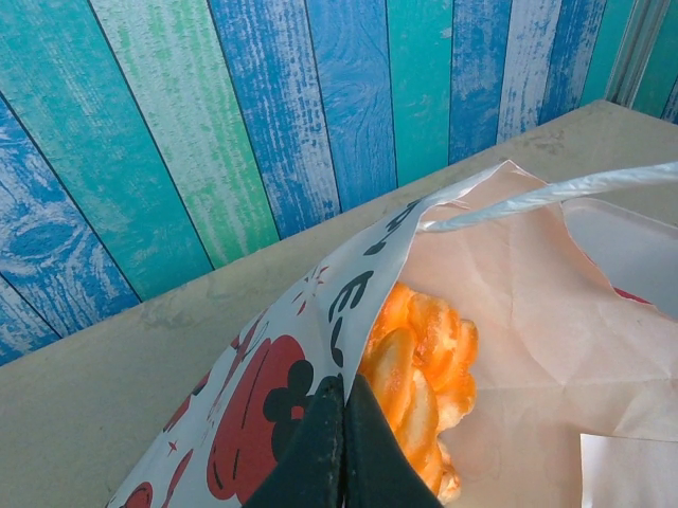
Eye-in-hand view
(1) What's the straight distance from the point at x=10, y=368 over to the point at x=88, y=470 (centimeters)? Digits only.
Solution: 17.7
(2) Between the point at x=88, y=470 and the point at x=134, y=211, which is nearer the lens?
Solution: point at x=88, y=470
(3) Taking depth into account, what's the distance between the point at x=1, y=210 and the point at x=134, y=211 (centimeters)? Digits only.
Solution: 11.3
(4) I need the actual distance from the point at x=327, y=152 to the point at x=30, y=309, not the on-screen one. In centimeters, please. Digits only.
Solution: 38.2
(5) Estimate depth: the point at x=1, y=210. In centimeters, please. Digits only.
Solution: 38.4
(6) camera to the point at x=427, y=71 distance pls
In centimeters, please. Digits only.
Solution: 52.7
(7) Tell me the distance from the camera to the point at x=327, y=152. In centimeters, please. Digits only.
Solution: 52.3
